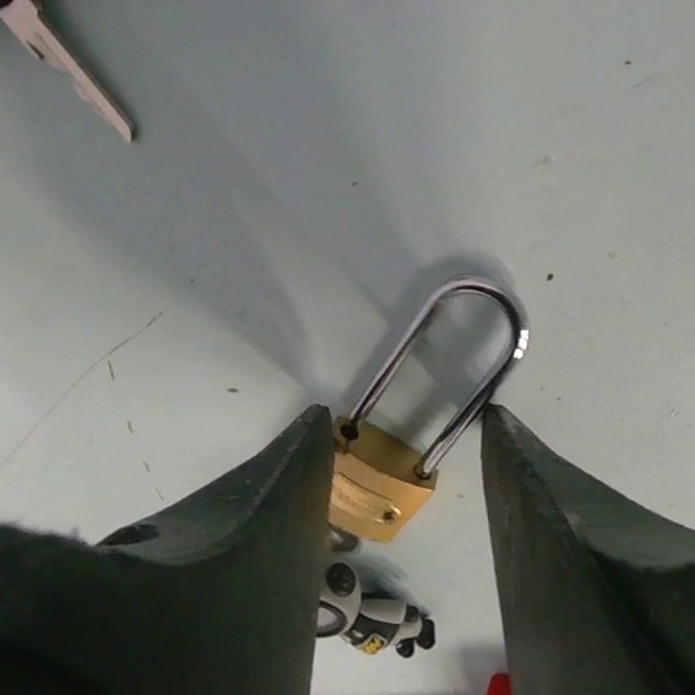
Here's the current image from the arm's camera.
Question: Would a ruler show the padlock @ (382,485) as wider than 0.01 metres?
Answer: yes

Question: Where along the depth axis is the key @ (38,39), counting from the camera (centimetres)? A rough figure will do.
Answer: 12 centimetres

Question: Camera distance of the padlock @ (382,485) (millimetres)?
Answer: 153 millimetres

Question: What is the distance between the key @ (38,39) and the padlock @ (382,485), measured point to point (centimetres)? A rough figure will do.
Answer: 12 centimetres

